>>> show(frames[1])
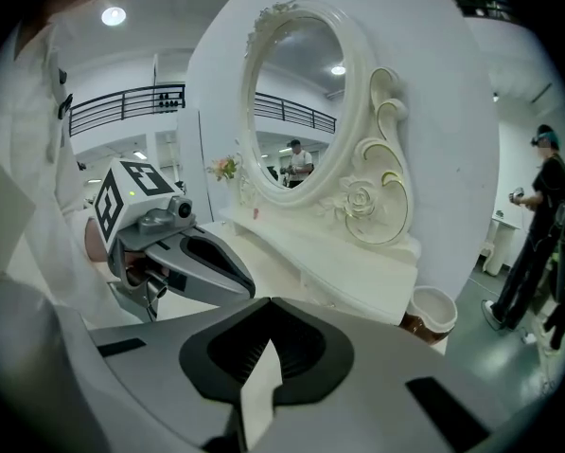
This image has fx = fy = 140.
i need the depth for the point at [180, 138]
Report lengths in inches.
47.3 inches from the camera.
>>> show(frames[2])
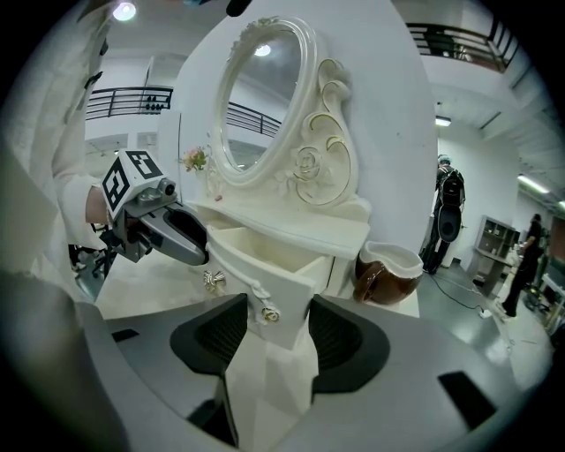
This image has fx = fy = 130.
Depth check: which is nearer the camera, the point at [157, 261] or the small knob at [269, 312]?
Looks like the small knob at [269, 312].
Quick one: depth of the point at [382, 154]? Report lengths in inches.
Estimated at 7.1 inches.
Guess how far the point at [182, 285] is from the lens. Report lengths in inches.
Depth: 7.4 inches.
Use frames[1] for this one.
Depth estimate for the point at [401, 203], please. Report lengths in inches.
It's 7.5 inches away.
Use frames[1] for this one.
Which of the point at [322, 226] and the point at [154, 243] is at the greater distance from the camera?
The point at [322, 226] lies farther out.
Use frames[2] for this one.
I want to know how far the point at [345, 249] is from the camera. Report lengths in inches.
It's about 5.0 inches away.
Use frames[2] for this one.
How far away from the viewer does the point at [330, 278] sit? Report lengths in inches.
The depth is 6.4 inches.
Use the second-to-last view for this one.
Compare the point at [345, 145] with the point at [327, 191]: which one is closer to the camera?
The point at [345, 145], I think.
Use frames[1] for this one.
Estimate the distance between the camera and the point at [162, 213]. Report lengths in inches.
Somewhere near 4.7 inches.
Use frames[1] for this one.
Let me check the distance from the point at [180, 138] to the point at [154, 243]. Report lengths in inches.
The distance is about 69.6 inches.
